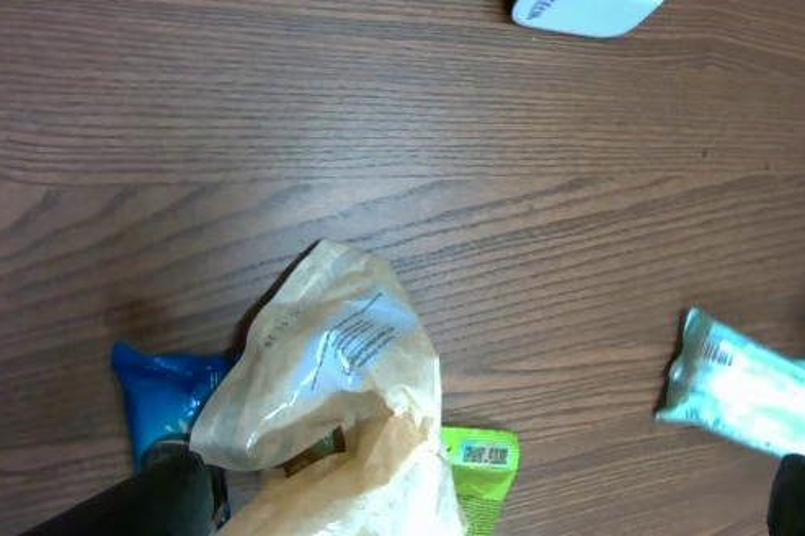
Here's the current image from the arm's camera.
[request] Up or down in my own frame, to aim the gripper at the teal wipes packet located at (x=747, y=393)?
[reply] Down
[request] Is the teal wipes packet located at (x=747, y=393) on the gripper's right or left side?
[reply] Right
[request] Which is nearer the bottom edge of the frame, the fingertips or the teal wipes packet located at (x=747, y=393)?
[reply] The fingertips
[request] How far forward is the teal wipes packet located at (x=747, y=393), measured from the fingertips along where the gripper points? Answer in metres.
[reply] 0.24 meters
